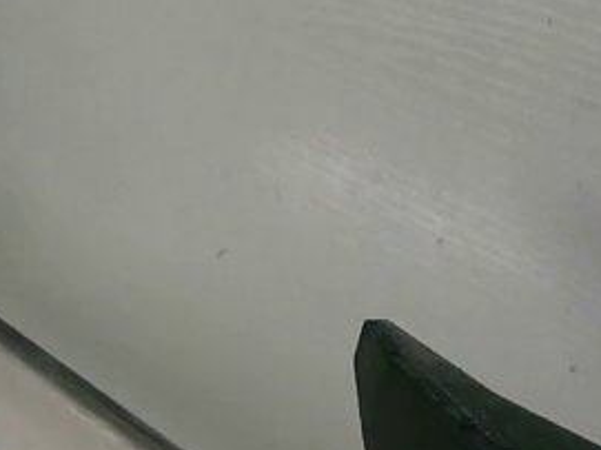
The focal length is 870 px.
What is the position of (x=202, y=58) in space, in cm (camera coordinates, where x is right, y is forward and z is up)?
(-4.0, 34.7, 6.6)

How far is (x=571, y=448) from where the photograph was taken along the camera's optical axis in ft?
0.31

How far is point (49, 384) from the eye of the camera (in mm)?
452

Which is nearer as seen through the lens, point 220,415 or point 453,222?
point 453,222

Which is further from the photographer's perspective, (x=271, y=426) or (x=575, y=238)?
(x=271, y=426)

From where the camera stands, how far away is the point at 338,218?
1.089 feet

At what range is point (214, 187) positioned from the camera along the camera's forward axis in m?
0.36

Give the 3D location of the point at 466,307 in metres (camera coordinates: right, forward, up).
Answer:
(0.057, 0.313, -0.029)

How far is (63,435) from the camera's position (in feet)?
1.50

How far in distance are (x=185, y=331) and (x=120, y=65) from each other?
0.12m

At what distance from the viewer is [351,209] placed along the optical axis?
328 mm

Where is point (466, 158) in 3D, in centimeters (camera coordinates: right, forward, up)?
(5.4, 29.8, 2.2)

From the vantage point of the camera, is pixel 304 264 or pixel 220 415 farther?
pixel 220 415

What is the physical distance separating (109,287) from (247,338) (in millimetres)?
81

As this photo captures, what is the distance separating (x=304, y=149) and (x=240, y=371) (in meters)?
0.11

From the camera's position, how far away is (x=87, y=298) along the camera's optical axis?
424 mm

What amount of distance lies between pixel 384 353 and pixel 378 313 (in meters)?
0.20

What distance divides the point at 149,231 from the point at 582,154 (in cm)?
19.0

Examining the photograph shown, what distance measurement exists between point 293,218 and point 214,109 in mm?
55

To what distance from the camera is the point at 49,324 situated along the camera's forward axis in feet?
1.47

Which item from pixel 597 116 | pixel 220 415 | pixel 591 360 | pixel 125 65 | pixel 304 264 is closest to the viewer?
pixel 597 116

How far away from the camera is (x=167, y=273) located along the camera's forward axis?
1.273 ft

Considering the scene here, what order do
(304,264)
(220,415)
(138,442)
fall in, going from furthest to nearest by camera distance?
(138,442), (220,415), (304,264)
